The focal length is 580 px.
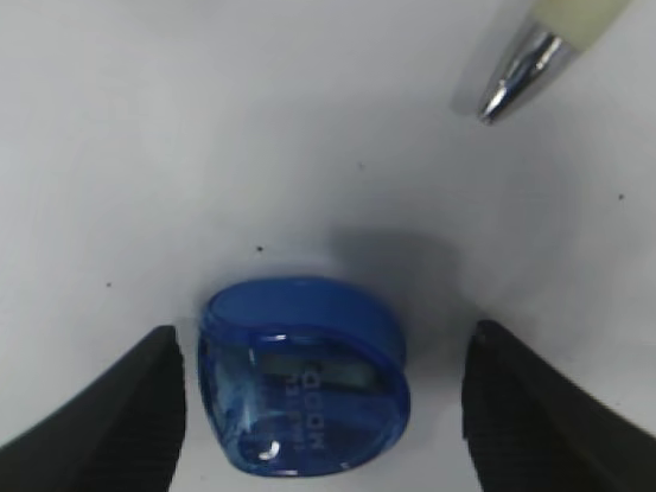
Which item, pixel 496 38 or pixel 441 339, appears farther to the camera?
pixel 441 339

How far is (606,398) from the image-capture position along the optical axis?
12.5 cm

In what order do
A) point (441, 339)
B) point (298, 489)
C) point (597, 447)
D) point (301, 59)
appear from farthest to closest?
point (298, 489), point (441, 339), point (301, 59), point (597, 447)

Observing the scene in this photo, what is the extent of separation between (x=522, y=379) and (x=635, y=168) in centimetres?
4.2

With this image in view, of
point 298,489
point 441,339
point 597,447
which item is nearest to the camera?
point 597,447

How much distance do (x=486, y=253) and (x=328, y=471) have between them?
0.052 meters

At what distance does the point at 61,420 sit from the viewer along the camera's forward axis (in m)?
0.084

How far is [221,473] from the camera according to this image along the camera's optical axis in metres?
0.144

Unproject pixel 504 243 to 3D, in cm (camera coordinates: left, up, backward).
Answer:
(-3.3, 0.0, -11.0)

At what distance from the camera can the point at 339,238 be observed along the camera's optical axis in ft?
0.369

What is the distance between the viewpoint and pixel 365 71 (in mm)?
98

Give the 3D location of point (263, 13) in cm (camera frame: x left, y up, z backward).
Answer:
(1.1, 3.8, -9.5)

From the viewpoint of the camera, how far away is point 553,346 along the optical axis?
120 millimetres

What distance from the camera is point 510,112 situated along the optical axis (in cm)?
9.4

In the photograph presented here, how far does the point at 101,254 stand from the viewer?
0.387ft

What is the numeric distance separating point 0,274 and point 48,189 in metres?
0.024

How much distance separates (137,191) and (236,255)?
0.89 inches

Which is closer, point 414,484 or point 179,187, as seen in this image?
point 179,187

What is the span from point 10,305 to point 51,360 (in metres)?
0.016

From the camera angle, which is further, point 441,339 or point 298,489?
point 298,489

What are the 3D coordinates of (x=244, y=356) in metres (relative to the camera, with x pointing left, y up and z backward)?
(0.015, -0.020, -0.105)

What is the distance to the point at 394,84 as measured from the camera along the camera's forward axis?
0.322 feet
